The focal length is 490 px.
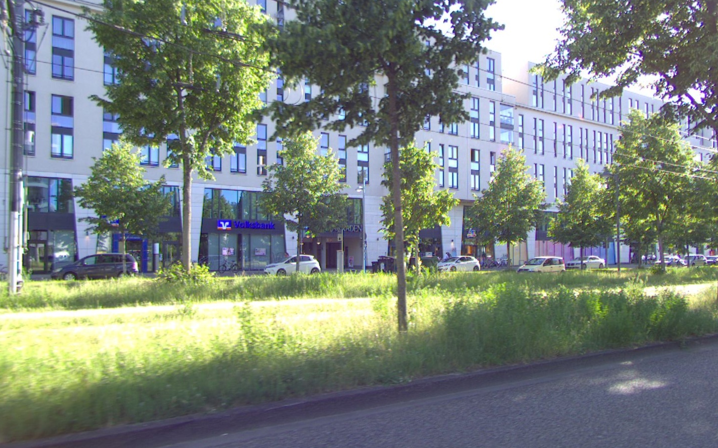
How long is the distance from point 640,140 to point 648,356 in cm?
3073

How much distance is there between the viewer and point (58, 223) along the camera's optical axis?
35095 millimetres

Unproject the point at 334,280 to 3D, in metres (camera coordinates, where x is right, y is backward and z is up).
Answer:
(-0.85, -16.50, -1.85)

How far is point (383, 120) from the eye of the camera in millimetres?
6401

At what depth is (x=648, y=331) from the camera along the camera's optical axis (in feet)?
25.4

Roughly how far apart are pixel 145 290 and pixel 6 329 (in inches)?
240

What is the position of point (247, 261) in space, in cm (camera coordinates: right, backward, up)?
(-915, -3944, -292)

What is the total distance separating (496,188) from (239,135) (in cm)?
2766

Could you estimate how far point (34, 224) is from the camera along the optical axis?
34.2m

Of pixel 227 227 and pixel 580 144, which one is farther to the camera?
pixel 580 144

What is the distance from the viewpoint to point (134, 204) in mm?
24369

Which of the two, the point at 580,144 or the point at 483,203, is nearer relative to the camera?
the point at 483,203

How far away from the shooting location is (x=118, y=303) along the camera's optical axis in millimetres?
12110

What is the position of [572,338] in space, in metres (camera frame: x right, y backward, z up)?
(2.82, -6.62, -1.47)

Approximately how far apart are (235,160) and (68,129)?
1299 centimetres

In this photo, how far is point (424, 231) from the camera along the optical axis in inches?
2147

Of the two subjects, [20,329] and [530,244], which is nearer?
[20,329]

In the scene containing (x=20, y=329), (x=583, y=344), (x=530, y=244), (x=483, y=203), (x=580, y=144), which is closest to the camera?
(x=583, y=344)

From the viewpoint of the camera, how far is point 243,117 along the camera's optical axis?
19.0ft

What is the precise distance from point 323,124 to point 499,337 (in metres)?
3.41

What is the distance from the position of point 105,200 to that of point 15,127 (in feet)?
37.3

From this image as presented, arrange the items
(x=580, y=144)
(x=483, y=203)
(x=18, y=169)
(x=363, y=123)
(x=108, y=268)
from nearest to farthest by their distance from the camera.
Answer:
(x=363, y=123) → (x=18, y=169) → (x=108, y=268) → (x=483, y=203) → (x=580, y=144)

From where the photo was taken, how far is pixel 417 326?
6.84 meters
